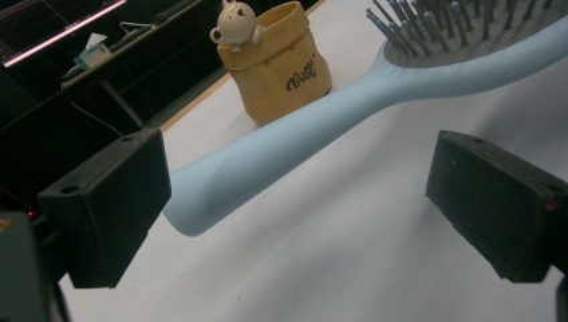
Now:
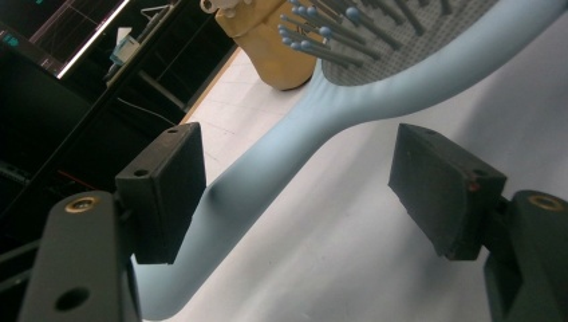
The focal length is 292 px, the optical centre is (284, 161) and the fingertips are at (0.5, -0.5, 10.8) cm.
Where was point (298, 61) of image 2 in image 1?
[288, 103]
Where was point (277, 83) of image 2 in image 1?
[262, 120]
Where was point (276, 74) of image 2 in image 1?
[262, 111]
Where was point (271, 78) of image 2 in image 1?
[256, 114]
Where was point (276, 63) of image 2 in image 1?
[266, 101]
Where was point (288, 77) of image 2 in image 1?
[274, 115]
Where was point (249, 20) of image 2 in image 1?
[252, 58]
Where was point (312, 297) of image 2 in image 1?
out of view
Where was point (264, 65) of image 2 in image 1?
[253, 100]
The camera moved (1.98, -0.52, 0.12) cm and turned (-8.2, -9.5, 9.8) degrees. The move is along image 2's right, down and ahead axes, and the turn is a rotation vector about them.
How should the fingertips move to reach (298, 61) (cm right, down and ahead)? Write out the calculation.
Match in image 1: (288, 103)
Lens distortion: small
With the camera's turn undone = (288, 103) rotated by (8.2, 9.5, -9.8) degrees = (324, 53)
Shift in x = 324 - 298 = 26 px
Pixels from centre = 324 - 284 = 40 px
Depth = (focal length * move right - pixels from centre * move ahead) / shift = (292 * 1.98 - 40 * 0.12) / 26 = (578.16 - 4.8) / 26 = 573.36 / 26 = 22.1 cm
Right of the camera = (x - centre x) * depth / focal length = (298 - 284) * 22.1 / 292 = 1.1 cm
Down from the camera = (y - centre y) * depth / focal length = (61 - 161) * 22.1 / 292 = -7.6 cm
Offset = (right, down, depth) - fingertips = (1.1, -7.6, 22.1) - (0.5, -0.5, 10.8) = (0.6, -7.1, 11.3) cm
Would closing now pinch that exact spot? no
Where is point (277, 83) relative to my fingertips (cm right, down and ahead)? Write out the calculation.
Match in image 1: (262, 120)
Lens distortion: small
With the camera's turn undone = (262, 120) rotated by (8.2, 9.5, -9.8) degrees = (300, 77)
Shift in x = 300 - 277 = 23 px
Pixels from centre = 300 - 284 = 16 px
Depth = (focal length * move right - pixels from centre * move ahead) / shift = (292 * 1.98 - 16 * 0.12) / 23 = (578.16 - 1.92) / 23 = 576.24 / 23 = 25.1 cm
Right of the camera = (x - centre x) * depth / focal length = (277 - 284) * 25.1 / 292 = -0.6 cm
Down from the camera = (y - centre y) * depth / focal length = (83 - 161) * 25.1 / 292 = -6.7 cm
Offset = (right, down, depth) - fingertips = (-0.6, -6.7, 25.1) - (0.5, -0.5, 10.8) = (-1.1, -6.2, 14.3) cm
Would closing now pinch that exact spot? no
